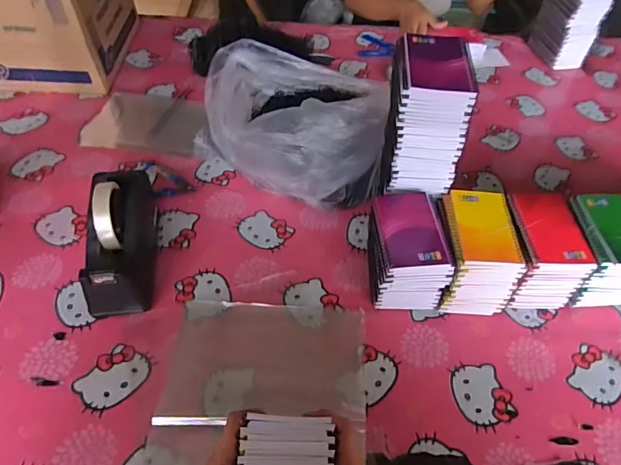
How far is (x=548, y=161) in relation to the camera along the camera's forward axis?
0.917m

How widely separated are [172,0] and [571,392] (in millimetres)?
2321

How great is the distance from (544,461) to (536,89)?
0.887m

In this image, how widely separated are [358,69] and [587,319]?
29.87 inches

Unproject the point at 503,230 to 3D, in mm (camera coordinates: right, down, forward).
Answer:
(267, -3, 613)

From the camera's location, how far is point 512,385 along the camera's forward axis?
593mm

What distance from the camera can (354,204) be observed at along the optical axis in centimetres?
78.5

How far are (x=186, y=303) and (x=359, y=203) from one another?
1.074 feet

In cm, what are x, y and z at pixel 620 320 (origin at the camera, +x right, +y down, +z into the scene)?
(47.0, 13.4, 66.2)

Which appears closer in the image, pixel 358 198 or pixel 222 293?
pixel 222 293

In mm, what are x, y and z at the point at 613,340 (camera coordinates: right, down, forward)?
(441, 158, 638)

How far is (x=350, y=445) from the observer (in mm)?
441

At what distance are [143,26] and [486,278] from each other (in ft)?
3.563

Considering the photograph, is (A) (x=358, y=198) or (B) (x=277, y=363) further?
(A) (x=358, y=198)

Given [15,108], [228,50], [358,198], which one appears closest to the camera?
[358,198]

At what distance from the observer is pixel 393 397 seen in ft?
1.913

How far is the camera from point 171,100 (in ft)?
3.438

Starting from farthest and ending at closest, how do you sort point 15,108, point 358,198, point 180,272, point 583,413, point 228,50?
point 15,108 → point 228,50 → point 358,198 → point 180,272 → point 583,413

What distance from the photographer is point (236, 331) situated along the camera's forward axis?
63.7 centimetres

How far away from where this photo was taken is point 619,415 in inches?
22.42

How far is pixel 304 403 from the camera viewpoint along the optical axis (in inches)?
22.67

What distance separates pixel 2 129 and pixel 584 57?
52.43 inches

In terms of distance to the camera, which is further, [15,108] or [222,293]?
[15,108]
